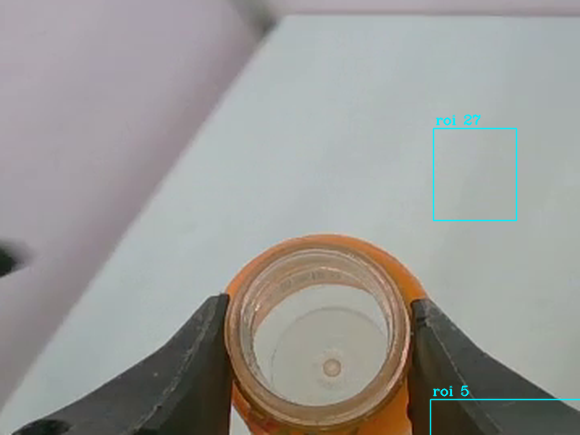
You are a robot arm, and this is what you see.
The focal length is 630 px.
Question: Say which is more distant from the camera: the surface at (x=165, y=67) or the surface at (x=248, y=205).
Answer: the surface at (x=165, y=67)

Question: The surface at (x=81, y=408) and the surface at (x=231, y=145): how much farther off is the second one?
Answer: 74.7 centimetres

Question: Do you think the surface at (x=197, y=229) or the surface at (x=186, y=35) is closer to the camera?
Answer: the surface at (x=197, y=229)

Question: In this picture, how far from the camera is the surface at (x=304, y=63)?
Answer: 85.9 centimetres

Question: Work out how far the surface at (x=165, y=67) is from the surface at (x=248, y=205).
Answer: 27.8 centimetres

